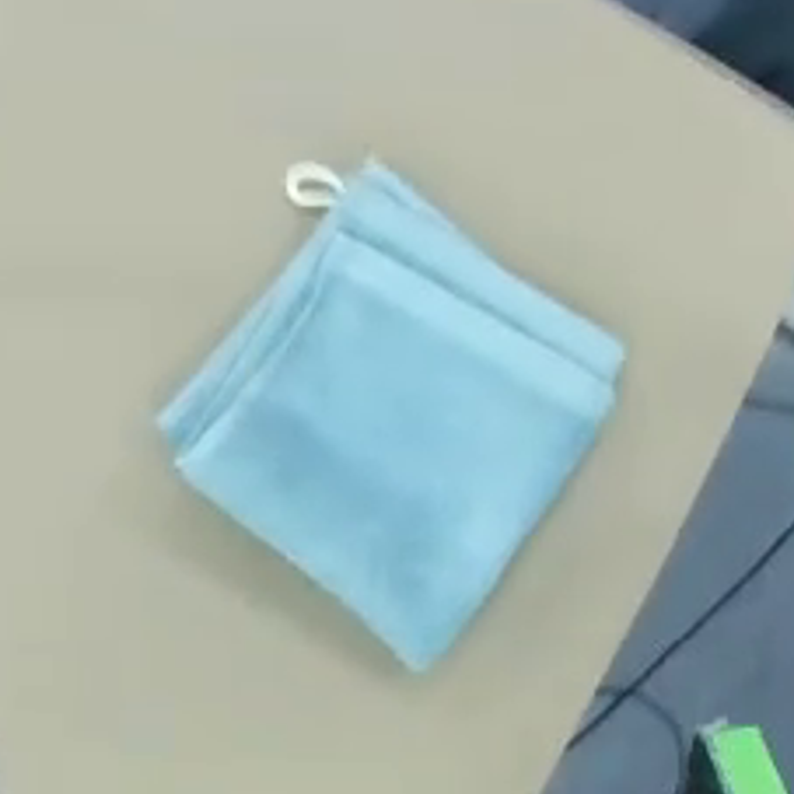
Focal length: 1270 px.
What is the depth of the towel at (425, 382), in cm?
62.8
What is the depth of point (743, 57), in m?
1.353
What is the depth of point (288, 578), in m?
0.619
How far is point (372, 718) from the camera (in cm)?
61.5
